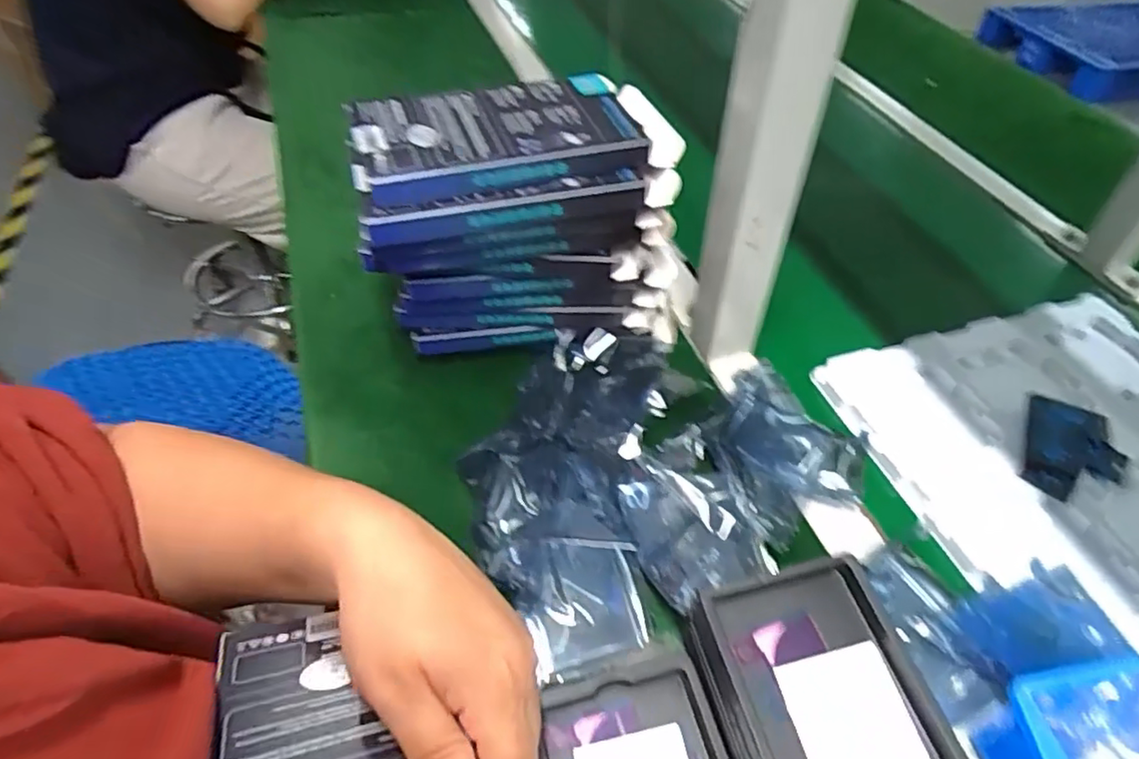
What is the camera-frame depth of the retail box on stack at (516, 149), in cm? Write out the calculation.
Edge pixels: (351, 160), (670, 124)
Physical span parallel to the image plane ~ 19.4 cm
Span in pixels = sqrt((670 - 351)**2 + (160 - 124)**2) = 321 px
Focal length ~ 630 px
Depth = focal length * physical span / span in pixels = 630 * 19.4 / 321 = 38.1 cm
